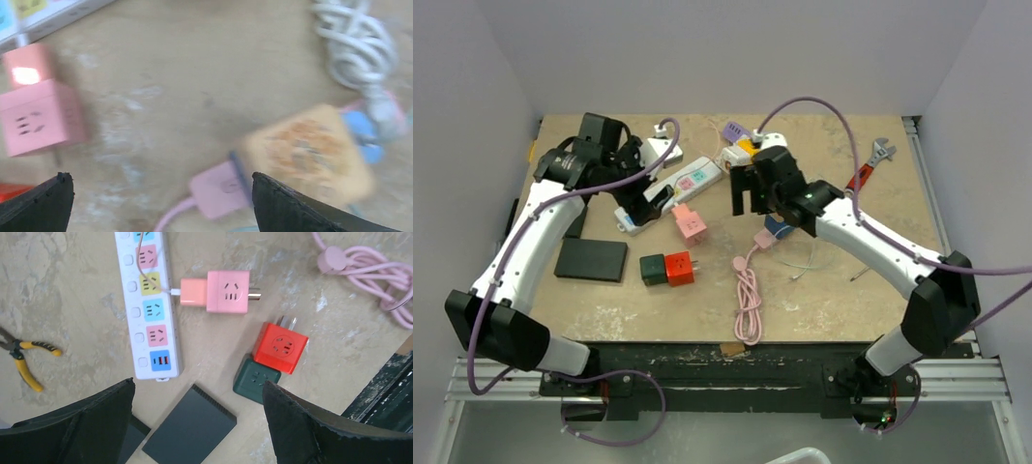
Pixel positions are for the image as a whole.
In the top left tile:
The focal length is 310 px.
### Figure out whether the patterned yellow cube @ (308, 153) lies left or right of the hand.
right

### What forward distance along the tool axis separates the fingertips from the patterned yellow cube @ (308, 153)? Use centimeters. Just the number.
2.2

